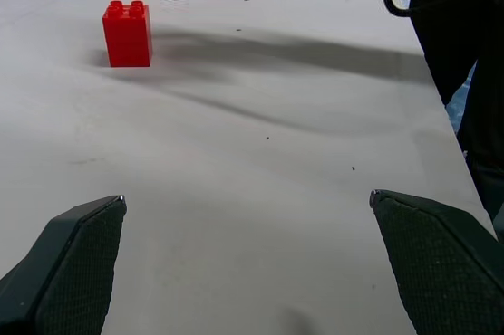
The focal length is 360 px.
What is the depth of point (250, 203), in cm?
17.0
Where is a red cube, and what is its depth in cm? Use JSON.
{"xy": [128, 34], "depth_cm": 25.6}
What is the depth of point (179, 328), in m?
0.124
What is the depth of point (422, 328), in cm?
7.6
